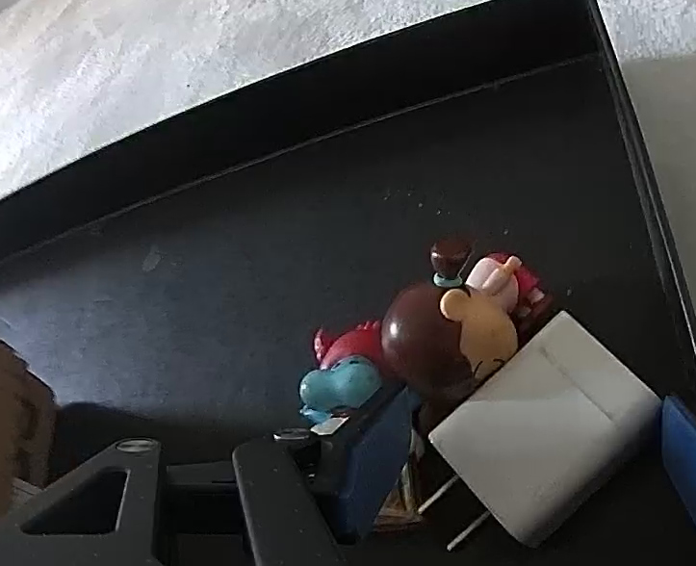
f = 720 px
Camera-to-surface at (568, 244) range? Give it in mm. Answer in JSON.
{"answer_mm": 195}

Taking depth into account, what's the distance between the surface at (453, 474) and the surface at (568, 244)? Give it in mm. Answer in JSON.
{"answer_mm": 72}

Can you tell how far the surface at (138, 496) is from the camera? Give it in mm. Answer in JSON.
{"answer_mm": 84}

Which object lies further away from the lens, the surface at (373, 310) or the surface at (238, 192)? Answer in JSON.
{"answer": "surface at (238, 192)"}

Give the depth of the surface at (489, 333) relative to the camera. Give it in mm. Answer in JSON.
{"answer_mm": 165}

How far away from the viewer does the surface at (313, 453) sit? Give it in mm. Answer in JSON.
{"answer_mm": 102}

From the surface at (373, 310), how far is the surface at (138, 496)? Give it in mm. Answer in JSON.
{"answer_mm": 139}

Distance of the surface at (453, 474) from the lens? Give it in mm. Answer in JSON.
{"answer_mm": 176}

